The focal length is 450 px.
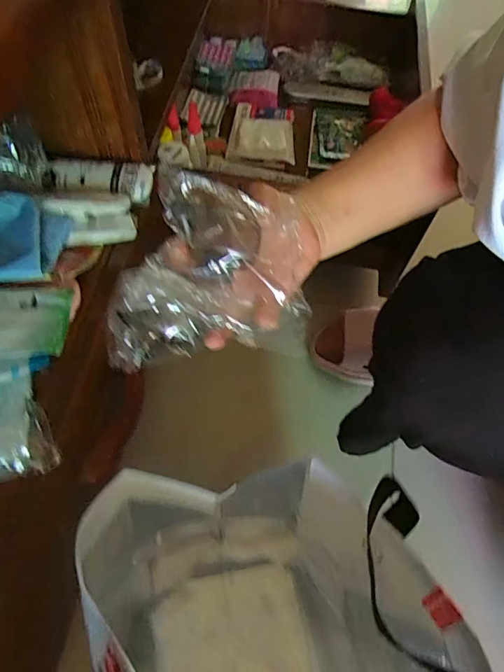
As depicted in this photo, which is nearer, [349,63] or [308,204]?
[308,204]

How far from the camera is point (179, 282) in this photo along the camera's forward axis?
0.231m

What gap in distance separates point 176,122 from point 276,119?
7.22 inches

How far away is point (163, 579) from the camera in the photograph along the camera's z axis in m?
0.463

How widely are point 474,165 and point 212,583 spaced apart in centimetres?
46.5

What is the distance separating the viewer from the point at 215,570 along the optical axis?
0.483 metres

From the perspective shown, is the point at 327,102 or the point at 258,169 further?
the point at 327,102

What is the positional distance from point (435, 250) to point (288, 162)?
0.262 m

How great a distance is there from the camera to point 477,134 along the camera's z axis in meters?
0.302

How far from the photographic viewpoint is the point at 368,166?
331 millimetres

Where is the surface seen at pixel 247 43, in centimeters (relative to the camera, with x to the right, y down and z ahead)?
(-0.8, -53.7, 81.8)

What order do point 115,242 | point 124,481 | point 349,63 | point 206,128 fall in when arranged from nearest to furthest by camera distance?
1. point 124,481
2. point 115,242
3. point 206,128
4. point 349,63

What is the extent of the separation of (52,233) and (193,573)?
0.373m

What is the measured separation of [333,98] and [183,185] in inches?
25.49

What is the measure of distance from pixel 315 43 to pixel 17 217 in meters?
0.665

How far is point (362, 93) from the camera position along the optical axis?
0.774 meters

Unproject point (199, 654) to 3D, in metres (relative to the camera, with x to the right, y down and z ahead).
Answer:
(-0.052, 0.313, 0.438)

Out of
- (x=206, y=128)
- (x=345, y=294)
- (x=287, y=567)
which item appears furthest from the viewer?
(x=206, y=128)

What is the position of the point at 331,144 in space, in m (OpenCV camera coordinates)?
(0.121, -0.291, 0.676)

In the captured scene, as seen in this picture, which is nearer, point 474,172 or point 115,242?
point 474,172

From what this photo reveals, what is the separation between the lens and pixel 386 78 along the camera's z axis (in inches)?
30.74

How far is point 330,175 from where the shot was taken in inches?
13.28

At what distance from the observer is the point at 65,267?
410 mm
